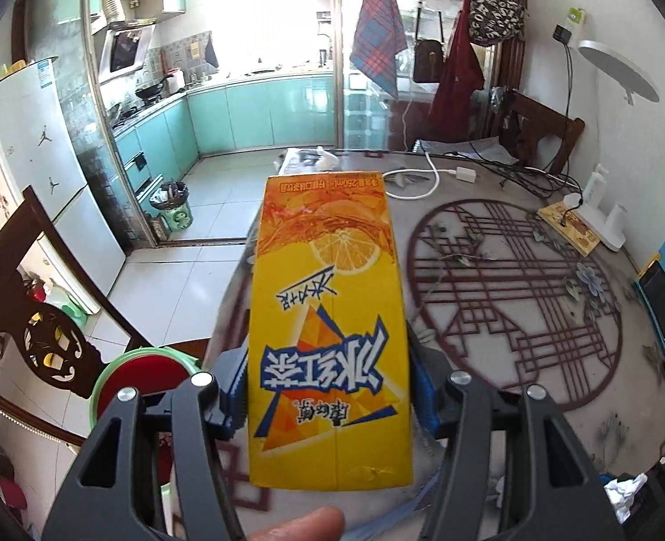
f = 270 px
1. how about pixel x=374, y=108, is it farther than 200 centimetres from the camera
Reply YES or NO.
NO
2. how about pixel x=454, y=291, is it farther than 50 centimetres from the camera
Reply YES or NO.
NO
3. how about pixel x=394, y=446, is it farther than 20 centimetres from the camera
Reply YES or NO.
NO
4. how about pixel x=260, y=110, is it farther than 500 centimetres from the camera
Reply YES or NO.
NO
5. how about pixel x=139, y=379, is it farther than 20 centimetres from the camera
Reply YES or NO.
YES
